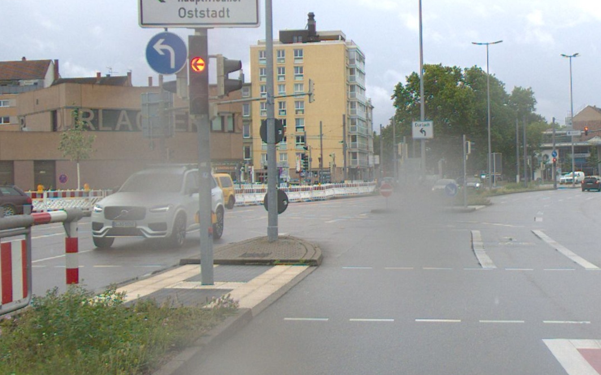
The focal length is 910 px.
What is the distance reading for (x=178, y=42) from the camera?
1323 centimetres

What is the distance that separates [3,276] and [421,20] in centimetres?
3498

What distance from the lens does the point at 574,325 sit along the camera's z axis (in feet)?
30.9

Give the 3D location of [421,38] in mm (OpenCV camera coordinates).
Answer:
(5523, -6538, 41307)

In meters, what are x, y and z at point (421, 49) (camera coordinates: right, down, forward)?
(5.53, -6.02, 41.29)

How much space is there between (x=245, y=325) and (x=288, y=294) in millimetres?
2721

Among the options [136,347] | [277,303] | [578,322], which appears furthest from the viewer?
[277,303]

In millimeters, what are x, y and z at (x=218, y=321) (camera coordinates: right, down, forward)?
(-799, 1259, 9119)

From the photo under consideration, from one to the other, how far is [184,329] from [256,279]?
5254 mm

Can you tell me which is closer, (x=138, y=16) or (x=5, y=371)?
(x=5, y=371)

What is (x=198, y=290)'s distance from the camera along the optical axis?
1293 cm

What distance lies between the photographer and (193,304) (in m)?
11.1

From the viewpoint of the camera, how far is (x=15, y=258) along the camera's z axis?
8.27m

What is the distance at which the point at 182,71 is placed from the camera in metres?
13.3

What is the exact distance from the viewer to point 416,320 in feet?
32.3

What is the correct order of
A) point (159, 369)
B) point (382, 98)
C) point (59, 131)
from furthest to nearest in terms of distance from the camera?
point (59, 131) > point (382, 98) > point (159, 369)

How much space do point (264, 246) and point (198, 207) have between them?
366 cm

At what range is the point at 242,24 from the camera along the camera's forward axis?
1323 cm

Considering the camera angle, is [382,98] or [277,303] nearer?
[277,303]

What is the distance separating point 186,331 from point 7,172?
173 feet

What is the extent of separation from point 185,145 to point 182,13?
51681mm

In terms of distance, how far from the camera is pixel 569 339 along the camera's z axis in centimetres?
853

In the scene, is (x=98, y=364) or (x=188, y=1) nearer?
(x=98, y=364)
